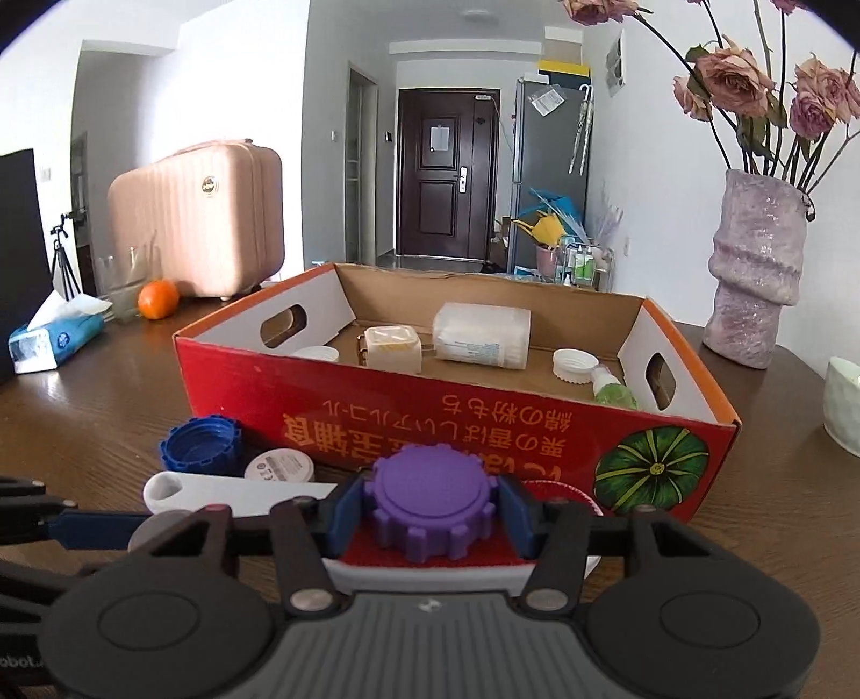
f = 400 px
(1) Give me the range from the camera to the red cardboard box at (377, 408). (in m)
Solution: 0.191 m
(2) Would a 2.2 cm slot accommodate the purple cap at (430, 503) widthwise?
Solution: No
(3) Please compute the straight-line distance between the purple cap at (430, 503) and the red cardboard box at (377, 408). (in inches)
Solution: 2.9 in
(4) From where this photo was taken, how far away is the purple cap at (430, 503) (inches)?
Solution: 5.0 in
